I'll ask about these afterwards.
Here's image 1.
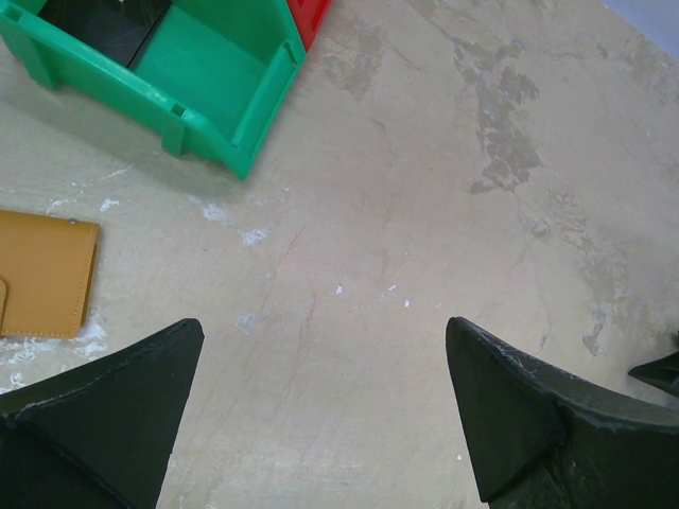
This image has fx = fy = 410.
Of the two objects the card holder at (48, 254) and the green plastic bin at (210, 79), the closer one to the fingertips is the card holder.
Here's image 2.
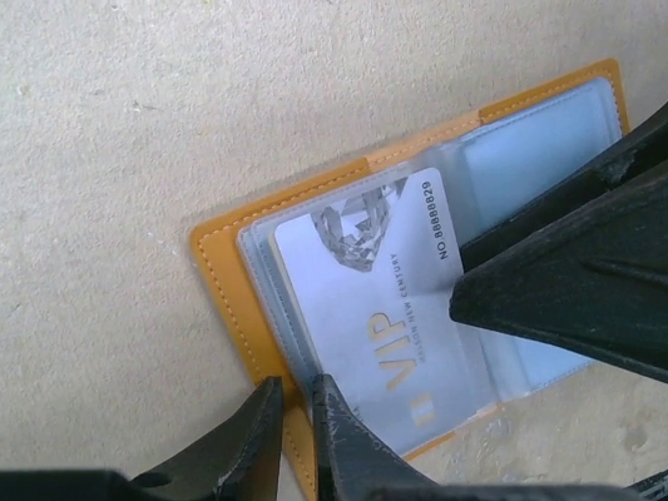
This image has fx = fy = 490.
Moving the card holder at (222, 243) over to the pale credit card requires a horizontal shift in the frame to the right.
